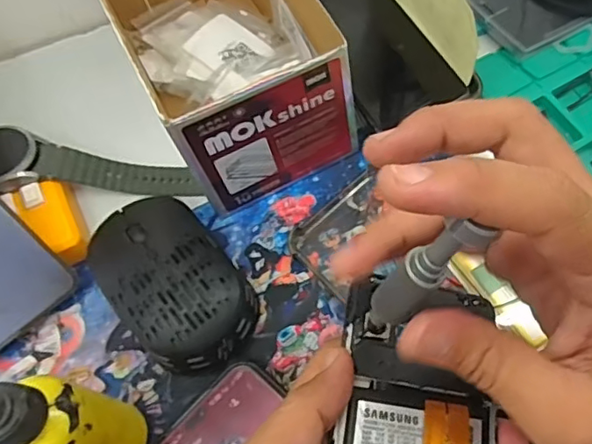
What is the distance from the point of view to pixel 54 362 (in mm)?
331

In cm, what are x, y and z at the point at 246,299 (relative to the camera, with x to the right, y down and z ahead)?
(-2.5, 4.2, 31.5)

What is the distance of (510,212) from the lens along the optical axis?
0.481 ft

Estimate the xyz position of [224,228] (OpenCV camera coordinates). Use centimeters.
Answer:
(-4.0, 0.4, 35.3)

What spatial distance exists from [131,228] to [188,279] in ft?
0.177

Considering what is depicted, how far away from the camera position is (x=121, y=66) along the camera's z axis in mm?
445

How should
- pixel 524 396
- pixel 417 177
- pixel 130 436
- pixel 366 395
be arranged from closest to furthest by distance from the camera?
1. pixel 417 177
2. pixel 524 396
3. pixel 366 395
4. pixel 130 436

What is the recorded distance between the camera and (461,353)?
18.8cm

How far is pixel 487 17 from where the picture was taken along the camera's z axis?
38.5 centimetres

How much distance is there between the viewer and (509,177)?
0.147 m

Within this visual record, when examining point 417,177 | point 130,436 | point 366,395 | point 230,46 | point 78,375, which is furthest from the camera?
point 230,46

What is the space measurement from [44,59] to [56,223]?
0.153 meters

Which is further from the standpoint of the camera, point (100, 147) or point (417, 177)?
point (100, 147)

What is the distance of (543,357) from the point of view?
0.613 ft

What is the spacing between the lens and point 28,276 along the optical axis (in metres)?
0.327

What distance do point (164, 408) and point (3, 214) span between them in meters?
0.129

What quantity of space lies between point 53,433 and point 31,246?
120mm

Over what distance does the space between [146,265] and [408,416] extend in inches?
6.25

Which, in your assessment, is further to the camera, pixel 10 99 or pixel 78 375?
pixel 10 99

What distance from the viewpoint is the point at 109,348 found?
1.088 feet

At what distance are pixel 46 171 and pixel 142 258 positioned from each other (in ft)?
0.294

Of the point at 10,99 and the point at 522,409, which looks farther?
the point at 10,99

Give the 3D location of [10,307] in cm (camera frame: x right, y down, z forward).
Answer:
(-14.4, 4.4, 32.7)
